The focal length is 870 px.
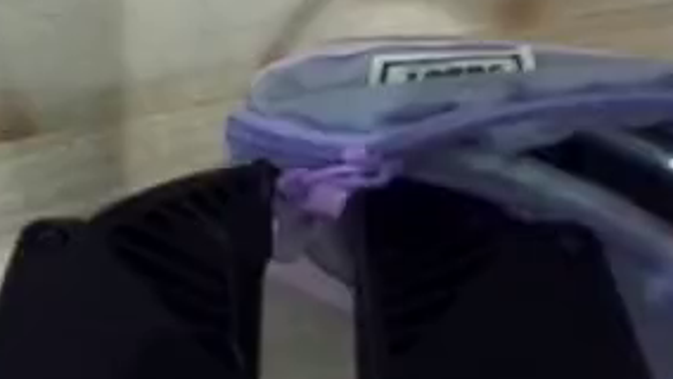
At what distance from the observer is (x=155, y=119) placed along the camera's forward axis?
0.914 feet

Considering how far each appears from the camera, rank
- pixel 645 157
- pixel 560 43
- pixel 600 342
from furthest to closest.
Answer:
pixel 560 43
pixel 645 157
pixel 600 342

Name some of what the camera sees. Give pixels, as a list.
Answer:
- lilac-purple soft pencil pouch (645, 207)

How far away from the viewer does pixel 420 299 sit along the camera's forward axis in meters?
0.136

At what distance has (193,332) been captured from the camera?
5.18 inches

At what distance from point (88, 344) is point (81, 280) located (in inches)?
0.62

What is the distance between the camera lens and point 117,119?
0.921 ft

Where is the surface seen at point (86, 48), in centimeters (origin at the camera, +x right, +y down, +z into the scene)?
(-8.2, -4.6, 27.9)

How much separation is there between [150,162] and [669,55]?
0.162 metres

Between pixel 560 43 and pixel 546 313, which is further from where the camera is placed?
pixel 560 43

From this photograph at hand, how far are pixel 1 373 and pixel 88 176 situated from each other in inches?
6.65

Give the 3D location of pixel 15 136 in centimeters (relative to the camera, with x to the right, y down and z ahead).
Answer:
(-10.8, -1.8, 28.8)

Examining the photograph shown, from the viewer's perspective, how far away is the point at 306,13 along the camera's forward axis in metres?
0.266

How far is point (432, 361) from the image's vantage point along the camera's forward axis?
0.409 feet

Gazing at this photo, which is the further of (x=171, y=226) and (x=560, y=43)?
(x=560, y=43)

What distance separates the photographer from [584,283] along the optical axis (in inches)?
5.40

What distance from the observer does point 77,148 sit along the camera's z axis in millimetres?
285

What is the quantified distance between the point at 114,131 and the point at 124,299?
0.154 metres
